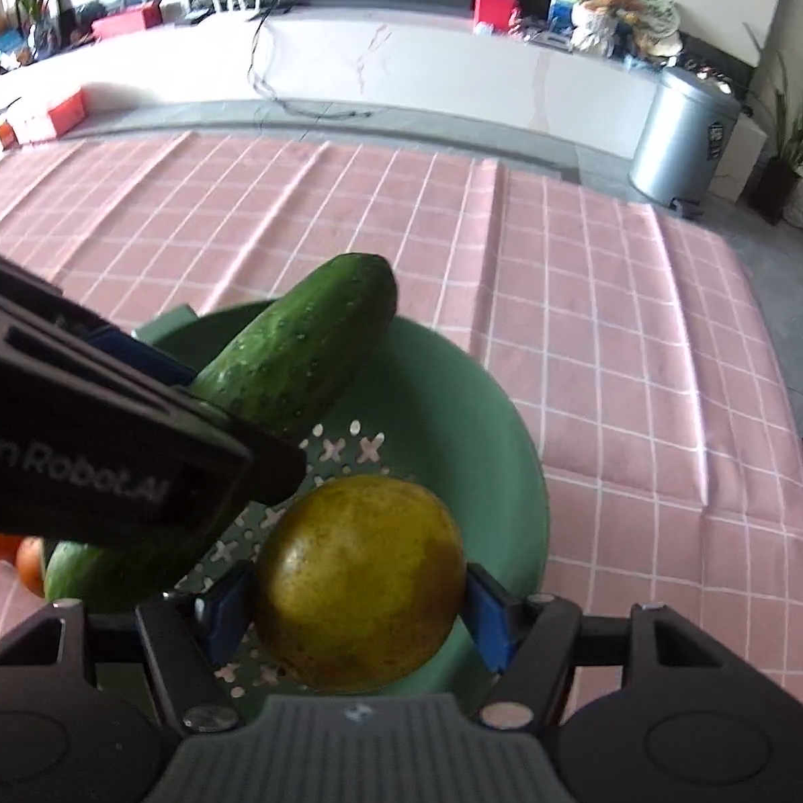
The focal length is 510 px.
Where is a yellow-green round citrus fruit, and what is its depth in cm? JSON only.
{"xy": [360, 581], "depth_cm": 10.9}
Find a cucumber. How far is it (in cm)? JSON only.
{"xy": [300, 343], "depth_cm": 13.4}
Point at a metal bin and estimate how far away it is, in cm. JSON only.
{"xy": [684, 137], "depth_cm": 92.5}
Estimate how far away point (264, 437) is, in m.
0.118
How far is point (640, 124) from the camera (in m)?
1.124
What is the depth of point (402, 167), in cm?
42.2
